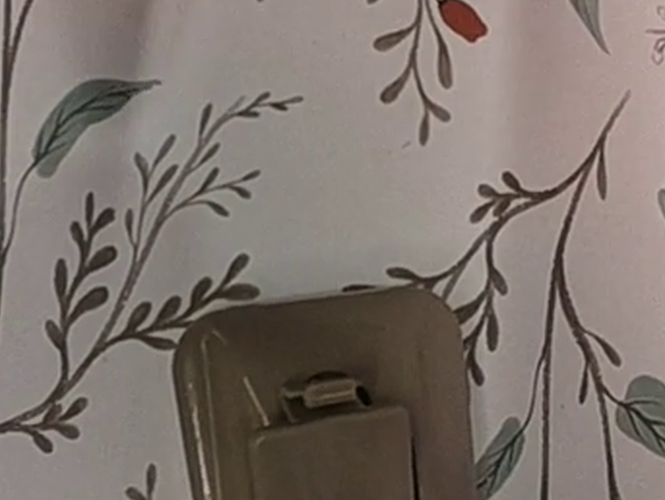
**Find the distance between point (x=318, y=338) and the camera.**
Close to 0.102 m.

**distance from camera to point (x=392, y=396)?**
0.102 m, roughly.

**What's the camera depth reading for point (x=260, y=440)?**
Point (x=260, y=440) sits about 0.089 m away.

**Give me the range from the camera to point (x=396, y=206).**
It's roughly 0.125 m from the lens.

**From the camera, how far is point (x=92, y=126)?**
About 0.119 m from the camera.

